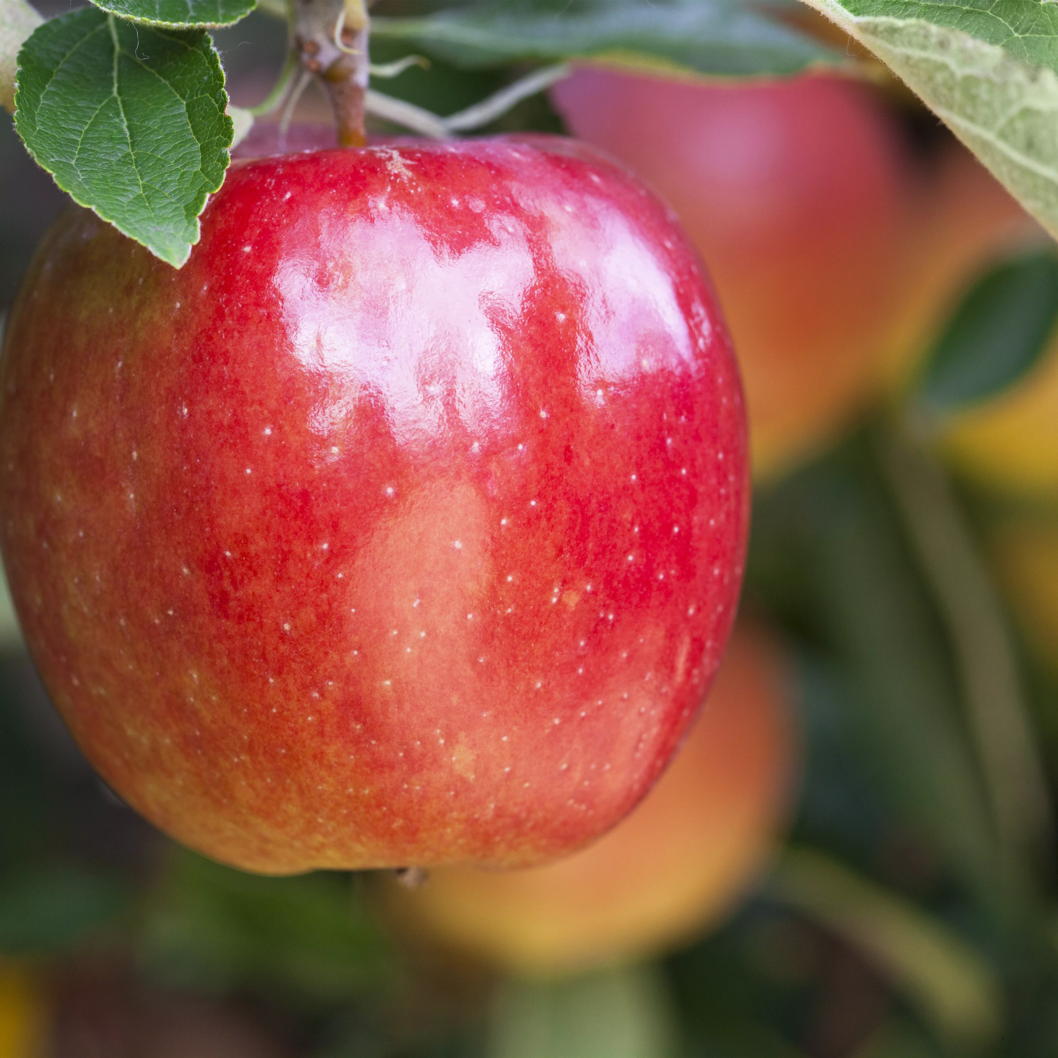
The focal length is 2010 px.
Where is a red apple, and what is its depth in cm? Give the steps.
Location: (643, 850)
Endpoints: (481, 958), (792, 732)
Span in the image = sqrt((792 - 481)**2 + (958 - 732)**2) = 384 px
Actual span ~ 6.1 cm
Distance = focal length * actual span / span in the image = 2010 * 6.1 / 384 = 31.9 cm
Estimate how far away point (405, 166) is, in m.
0.191
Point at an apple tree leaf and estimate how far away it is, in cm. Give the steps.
Location: (127, 122)
Endpoints: (55, 18), (197, 240)
Span in the image = sqrt((197 - 55)**2 + (240 - 18)**2) = 264 px
Actual span ~ 2.5 cm
Distance = focal length * actual span / span in the image = 2010 * 2.5 / 264 = 19.0 cm
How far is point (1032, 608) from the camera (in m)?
0.344
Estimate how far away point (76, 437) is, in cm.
19.1
